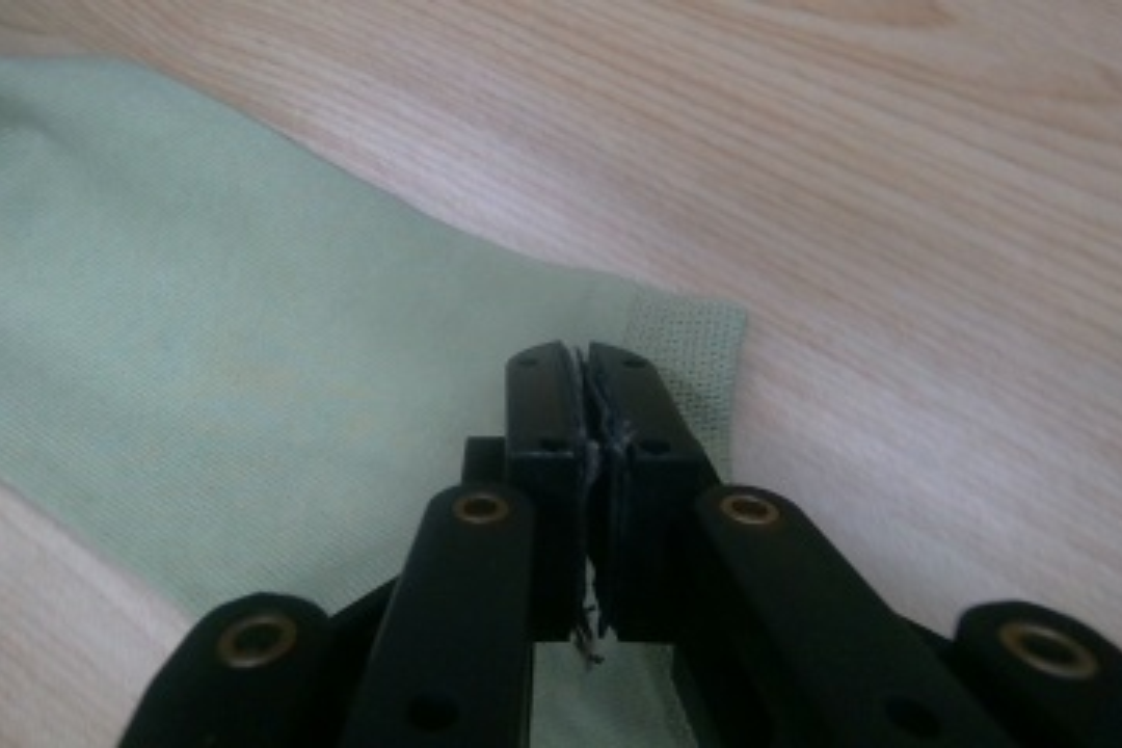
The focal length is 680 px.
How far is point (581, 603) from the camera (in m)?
0.080
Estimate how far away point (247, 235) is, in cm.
12.8
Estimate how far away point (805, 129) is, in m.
0.128
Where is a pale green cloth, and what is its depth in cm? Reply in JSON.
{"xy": [179, 325], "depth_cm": 12.4}
